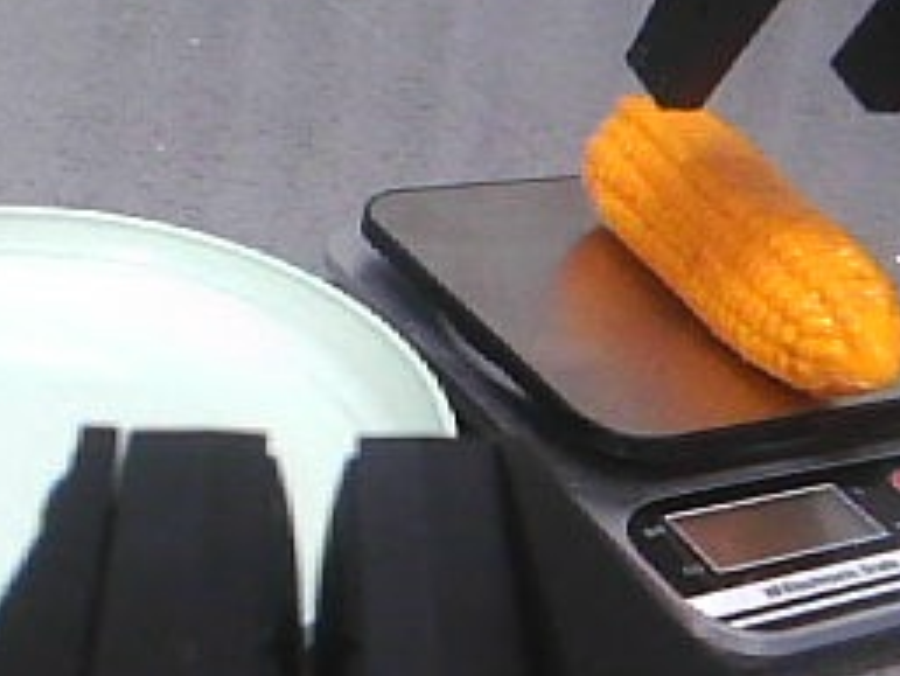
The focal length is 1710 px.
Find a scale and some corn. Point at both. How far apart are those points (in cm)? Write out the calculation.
Scale: pixel (800, 523), depth ≈ 42.2 cm
Corn: pixel (793, 295), depth ≈ 45.3 cm
Difference across the image ≈ 5.4 cm
Depth difference = 45.3 - 42.2 = 3.1 cm
Straight-line distance = √(difference across the image² + depth difference²) = √(5.4² + 3.1²) = 6.2 cm
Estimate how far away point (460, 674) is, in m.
0.091
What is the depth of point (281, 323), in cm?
49.4
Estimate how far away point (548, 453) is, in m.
0.438
